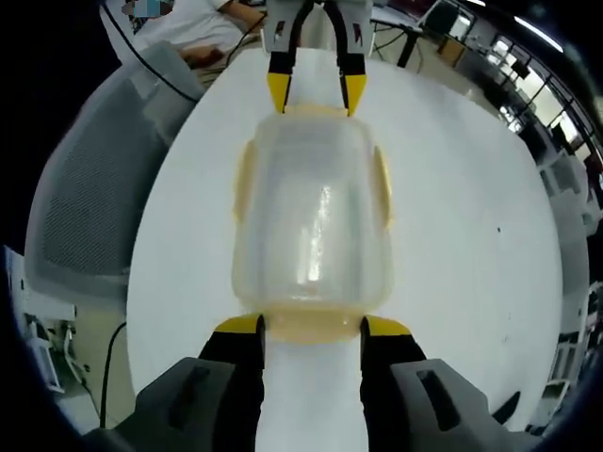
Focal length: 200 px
### Does the camera see the surface at (x=229, y=145) from a shorter distance than the surface at (x=320, y=73)?
A: No B: Yes
B: Yes

### Of the surface at (x=397, y=205) and the surface at (x=326, y=66), which sits deeper in the scene?
A: the surface at (x=397, y=205) B: the surface at (x=326, y=66)
B: the surface at (x=326, y=66)

### does the camera sit more than 31 cm from the surface at (x=169, y=184)
A: No B: Yes
A: No

### Estimate how far from the lens the surface at (x=195, y=285) is.
A: 7.3 cm B: 18.9 cm C: 30.5 cm D: 11.7 cm
B: 18.9 cm

### does the surface at (x=368, y=117) sit further than 50 cm away from the lens
A: Yes B: No
B: No

